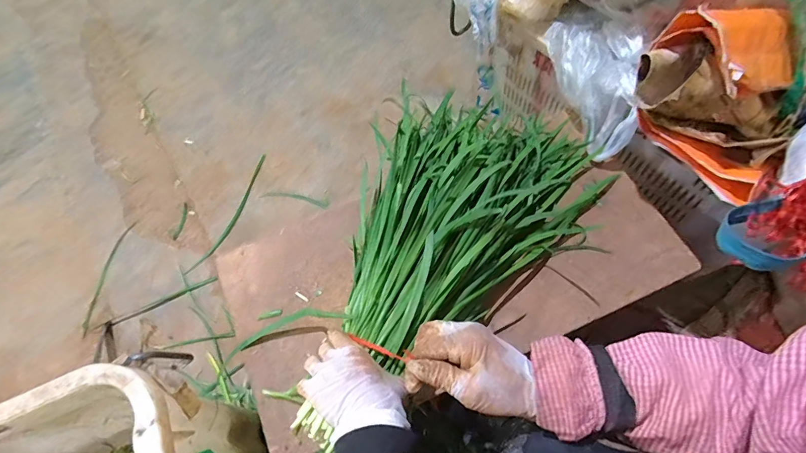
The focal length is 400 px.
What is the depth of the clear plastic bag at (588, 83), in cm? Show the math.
Edge pixels: (560, 21), (604, 161)
Actual size ≈ 20.9 cm
Size in pixels = √((604 − 560)² + (161 − 21)²) = 147 px
Distance = focal length × actual size / size in pixels = 400 × 20.9 / 147 = 56.9 cm
